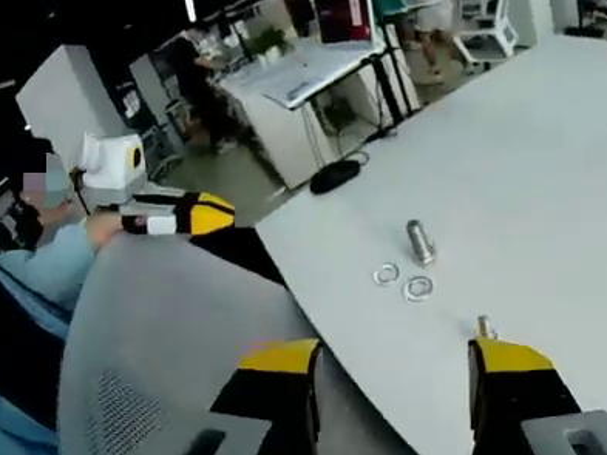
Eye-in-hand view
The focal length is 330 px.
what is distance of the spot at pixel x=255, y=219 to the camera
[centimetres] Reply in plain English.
The spot at pixel x=255, y=219 sits 227.9 centimetres from the camera.
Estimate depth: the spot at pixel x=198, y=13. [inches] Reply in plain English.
Measured from the camera, the spot at pixel x=198, y=13 is 159.2 inches away.
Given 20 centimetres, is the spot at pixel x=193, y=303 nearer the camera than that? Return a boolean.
false
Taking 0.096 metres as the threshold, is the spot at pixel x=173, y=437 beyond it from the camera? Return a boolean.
false
